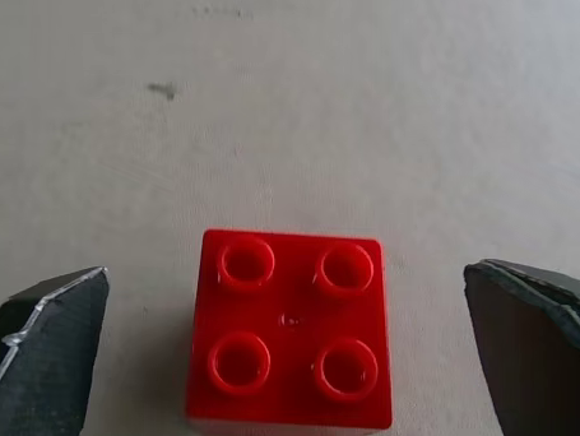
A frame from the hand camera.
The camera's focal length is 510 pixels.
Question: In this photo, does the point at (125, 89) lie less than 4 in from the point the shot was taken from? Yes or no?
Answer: No

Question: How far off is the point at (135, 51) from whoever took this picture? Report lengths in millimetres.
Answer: 155 mm

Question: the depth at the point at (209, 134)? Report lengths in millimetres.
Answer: 143 mm

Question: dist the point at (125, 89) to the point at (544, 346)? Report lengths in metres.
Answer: 0.127 m

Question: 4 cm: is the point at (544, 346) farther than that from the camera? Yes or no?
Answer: Yes

